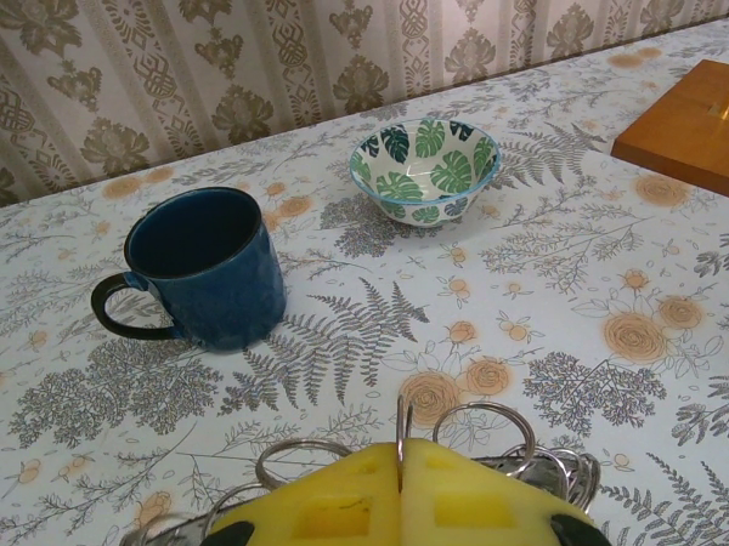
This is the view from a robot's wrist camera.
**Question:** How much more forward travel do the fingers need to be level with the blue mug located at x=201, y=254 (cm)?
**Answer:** 25.5

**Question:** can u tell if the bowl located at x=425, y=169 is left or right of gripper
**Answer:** right

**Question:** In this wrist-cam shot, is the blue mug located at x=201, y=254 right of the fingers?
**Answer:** no

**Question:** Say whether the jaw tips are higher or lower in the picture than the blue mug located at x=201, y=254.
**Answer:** lower

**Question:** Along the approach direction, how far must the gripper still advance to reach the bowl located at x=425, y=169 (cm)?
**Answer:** 37.9

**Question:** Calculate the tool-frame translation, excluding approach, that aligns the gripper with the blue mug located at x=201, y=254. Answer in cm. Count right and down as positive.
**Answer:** (-14.4, 5.5)

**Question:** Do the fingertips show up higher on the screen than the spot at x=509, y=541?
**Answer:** yes

